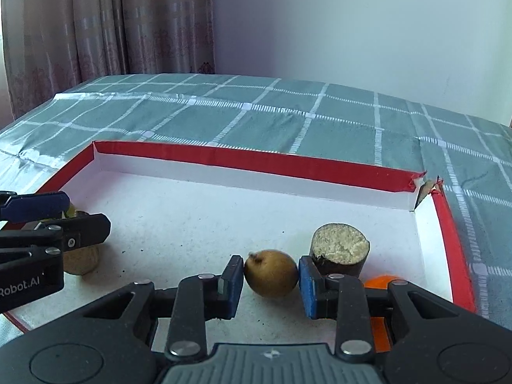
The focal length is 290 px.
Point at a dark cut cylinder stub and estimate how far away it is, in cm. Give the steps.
Position in the image: (338, 249)
Edges: (310, 247), (369, 251)
Size in pixels = sqrt((369 - 310)^2 + (251 - 247)^2) = 59 px
Actual size ≈ 3.3 cm
Depth = focal length * actual size / size in pixels = 290 * 3.3 / 59 = 16.2 cm
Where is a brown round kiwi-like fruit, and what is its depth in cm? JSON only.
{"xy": [270, 273], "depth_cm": 12.7}
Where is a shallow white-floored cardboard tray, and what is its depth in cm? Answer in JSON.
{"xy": [457, 245], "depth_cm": 15.2}
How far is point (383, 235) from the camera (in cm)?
20.2
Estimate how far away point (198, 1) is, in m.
1.032
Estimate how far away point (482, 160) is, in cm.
30.6
